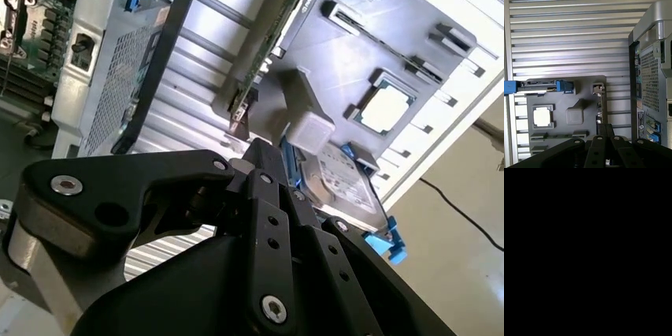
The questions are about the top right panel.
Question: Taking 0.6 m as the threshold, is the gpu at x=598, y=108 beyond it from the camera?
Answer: Nope.

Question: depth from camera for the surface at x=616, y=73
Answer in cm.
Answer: 37.7 cm.

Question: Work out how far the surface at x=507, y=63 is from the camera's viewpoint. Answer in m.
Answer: 0.390 m.

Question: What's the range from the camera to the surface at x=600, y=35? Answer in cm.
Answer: 37.9 cm.

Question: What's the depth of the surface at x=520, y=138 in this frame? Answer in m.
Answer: 0.390 m.

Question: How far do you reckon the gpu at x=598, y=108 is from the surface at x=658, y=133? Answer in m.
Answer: 0.125 m.

